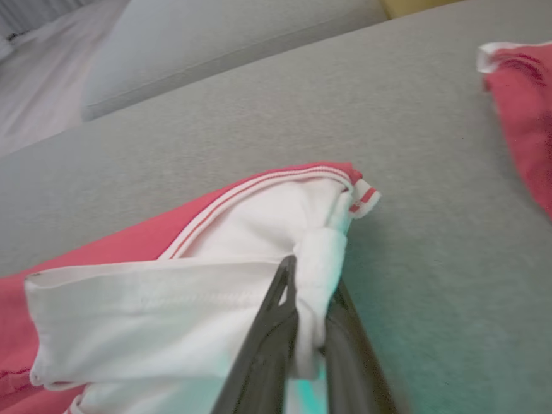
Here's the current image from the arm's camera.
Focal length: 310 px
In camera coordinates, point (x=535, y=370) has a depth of 0.11 m.
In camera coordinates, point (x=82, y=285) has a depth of 0.11 m.
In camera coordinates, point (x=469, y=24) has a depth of 0.29 m.
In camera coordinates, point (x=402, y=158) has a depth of 0.20 m.
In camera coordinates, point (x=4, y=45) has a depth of 2.74 m.
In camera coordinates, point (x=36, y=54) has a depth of 2.48 m.
